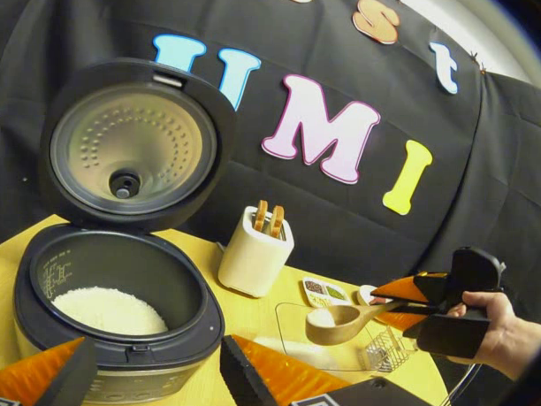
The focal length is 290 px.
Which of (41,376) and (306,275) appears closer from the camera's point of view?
(41,376)

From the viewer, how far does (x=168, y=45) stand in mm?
739

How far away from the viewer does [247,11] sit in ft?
2.530

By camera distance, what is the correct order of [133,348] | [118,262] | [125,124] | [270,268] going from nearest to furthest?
[133,348] < [125,124] < [118,262] < [270,268]

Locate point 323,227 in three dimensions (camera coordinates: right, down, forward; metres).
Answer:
(0.191, 0.094, 0.993)

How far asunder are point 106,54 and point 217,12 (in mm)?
413

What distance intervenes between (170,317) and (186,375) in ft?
0.463

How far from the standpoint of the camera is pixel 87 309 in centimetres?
29.4

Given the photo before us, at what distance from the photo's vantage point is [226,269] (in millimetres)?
634

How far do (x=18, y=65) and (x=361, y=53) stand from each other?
4.022ft

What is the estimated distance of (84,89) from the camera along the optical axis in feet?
0.728

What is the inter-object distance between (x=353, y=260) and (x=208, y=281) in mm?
645

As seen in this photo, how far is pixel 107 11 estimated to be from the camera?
648 mm

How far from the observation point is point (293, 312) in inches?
24.74

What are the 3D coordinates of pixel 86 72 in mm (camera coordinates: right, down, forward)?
(-167, -156, 209)

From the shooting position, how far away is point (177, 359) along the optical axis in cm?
20.8

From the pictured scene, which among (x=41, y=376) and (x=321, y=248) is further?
(x=321, y=248)

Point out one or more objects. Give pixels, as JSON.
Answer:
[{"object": "wooden spoon", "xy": [341, 322]}, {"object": "dark rice cooker", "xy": [117, 330]}, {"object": "clear rice container", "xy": [300, 348]}]
